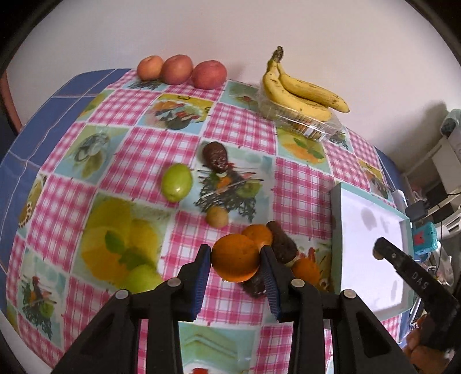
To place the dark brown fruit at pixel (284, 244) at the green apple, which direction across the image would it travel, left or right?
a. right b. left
b. left
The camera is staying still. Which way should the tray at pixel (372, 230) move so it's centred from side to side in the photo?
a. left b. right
a. left
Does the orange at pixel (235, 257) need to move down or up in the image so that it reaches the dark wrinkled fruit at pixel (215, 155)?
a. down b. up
b. up
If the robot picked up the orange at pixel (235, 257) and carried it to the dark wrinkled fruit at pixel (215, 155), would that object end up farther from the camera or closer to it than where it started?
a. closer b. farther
b. farther
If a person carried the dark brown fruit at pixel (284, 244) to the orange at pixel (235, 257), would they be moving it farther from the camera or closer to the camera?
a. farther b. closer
b. closer
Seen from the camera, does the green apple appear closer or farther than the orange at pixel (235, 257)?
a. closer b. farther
b. farther
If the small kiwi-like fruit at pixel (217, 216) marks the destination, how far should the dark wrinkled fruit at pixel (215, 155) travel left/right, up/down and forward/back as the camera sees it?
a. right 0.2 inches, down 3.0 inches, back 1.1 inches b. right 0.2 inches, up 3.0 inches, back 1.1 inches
a. right 0.2 inches, down 3.0 inches, back 1.1 inches
